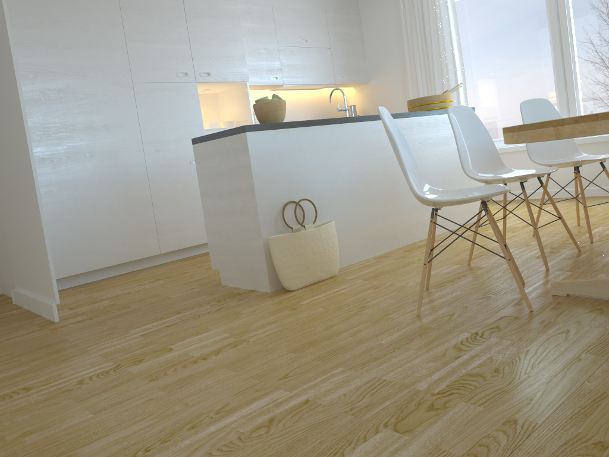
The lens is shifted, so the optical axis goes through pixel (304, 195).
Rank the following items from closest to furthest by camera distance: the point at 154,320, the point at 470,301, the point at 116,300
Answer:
the point at 470,301
the point at 154,320
the point at 116,300

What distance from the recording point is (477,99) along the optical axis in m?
5.67

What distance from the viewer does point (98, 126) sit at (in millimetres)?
4174

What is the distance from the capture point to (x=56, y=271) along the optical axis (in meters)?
3.92

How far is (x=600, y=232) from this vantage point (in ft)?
10.8

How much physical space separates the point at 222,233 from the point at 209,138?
59cm

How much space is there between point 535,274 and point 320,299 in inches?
41.8

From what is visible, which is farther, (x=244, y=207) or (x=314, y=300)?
(x=244, y=207)

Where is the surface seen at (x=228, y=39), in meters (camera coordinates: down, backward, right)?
(-1.48, -5.02, -0.72)

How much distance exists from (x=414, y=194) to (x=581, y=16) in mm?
3693

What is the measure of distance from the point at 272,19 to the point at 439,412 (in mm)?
4948

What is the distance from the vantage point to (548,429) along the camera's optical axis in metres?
1.24

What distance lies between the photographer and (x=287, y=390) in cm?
167

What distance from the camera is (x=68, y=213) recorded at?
3998 mm

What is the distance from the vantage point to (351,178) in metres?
3.45

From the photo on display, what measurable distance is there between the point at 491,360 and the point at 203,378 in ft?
3.22

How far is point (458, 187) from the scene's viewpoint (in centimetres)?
427

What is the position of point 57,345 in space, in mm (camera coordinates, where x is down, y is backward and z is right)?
(724, -2540, -1192)

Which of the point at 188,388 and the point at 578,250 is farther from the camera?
the point at 578,250

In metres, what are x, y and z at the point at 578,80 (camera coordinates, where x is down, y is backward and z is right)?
(-1.06, -4.89, 2.54)

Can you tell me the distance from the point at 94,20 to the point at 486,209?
11.4 ft

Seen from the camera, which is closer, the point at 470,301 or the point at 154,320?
the point at 470,301

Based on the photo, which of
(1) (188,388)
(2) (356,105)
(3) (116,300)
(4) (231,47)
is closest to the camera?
(1) (188,388)
